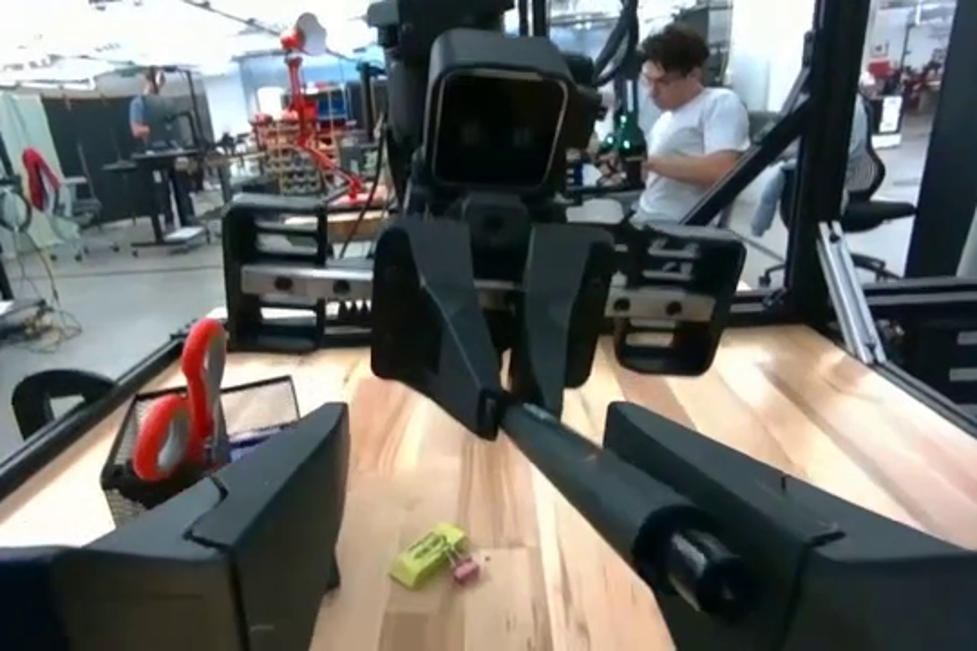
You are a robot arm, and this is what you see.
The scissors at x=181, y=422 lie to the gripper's left.
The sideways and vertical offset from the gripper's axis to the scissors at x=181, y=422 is 127 millimetres left and 77 millimetres down.
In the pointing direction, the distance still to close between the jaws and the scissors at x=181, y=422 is 143 millimetres.
